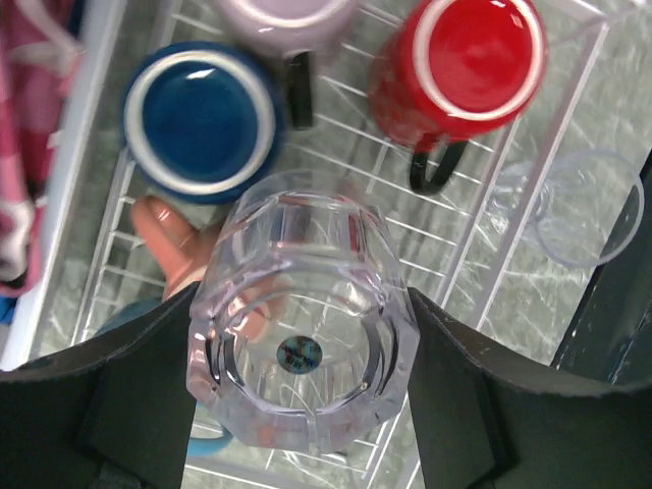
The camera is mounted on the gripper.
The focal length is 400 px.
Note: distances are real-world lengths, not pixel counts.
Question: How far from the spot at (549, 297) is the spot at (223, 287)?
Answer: Around 372 mm.

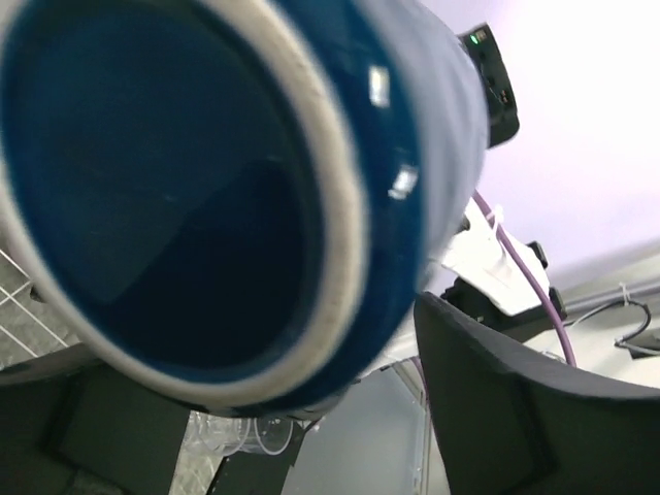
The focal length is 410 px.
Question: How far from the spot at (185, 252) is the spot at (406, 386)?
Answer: Around 1102 mm.

